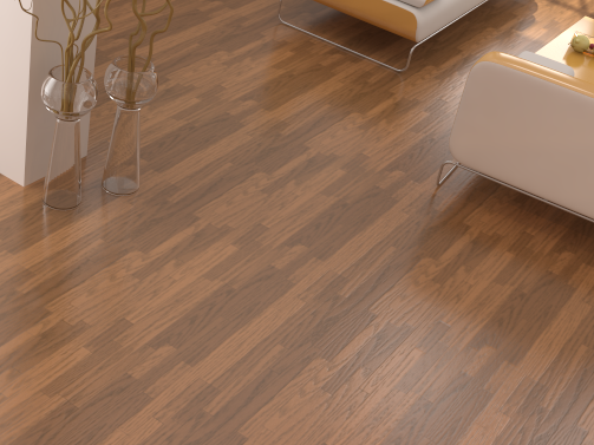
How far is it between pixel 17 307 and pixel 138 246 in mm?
552

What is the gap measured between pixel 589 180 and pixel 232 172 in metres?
1.44

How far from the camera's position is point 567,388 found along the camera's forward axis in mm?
3607

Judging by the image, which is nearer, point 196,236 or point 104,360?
point 104,360

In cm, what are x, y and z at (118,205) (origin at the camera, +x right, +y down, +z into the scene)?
(-69, -6, 401)

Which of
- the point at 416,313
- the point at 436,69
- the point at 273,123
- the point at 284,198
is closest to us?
the point at 416,313

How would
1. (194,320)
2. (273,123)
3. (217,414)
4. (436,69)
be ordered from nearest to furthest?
(217,414), (194,320), (273,123), (436,69)

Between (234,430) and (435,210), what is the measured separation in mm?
1592

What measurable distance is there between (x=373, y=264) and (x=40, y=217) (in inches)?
49.6

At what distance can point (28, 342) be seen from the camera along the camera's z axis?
130 inches

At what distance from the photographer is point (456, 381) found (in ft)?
11.6

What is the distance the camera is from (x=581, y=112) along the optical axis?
405 centimetres

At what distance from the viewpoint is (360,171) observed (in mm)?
4545

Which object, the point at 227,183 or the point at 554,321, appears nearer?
the point at 554,321

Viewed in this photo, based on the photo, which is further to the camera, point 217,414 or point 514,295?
point 514,295

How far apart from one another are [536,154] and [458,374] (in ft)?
3.63

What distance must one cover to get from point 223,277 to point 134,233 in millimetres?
397

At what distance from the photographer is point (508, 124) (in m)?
4.22

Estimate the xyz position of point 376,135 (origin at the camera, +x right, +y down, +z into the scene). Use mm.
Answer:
(365, -405, 4840)

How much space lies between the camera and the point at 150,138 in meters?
4.46

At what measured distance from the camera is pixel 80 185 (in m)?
3.93

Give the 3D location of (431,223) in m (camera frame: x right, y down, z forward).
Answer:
(0.55, 0.00, 4.30)

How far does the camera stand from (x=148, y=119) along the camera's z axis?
4.58m
